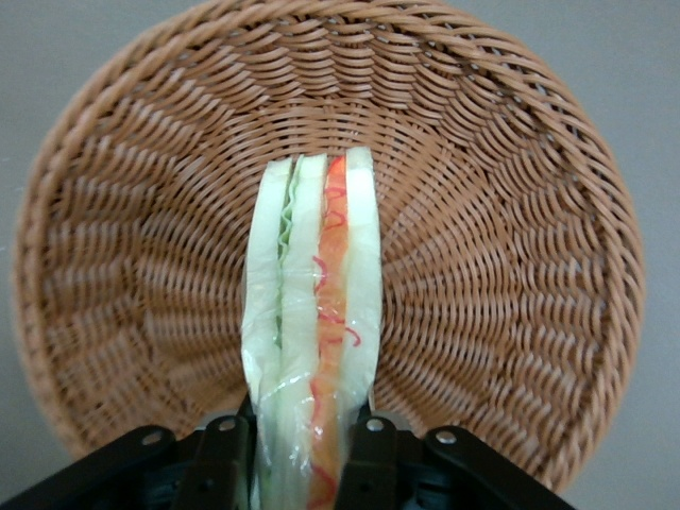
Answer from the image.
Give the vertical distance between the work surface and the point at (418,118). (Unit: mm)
It's 16 millimeters up.
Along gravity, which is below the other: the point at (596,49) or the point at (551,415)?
It's the point at (596,49).
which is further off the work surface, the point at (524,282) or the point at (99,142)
It's the point at (99,142).
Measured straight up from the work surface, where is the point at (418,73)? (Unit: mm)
It's 38 millimeters up.
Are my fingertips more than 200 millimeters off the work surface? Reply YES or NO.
NO.
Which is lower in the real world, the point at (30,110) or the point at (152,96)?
It's the point at (30,110).
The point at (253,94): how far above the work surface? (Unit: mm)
Its height is 21 millimeters.
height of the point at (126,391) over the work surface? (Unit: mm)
Its height is 28 millimeters.
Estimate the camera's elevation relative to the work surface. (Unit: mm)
The camera is at 240 millimeters.
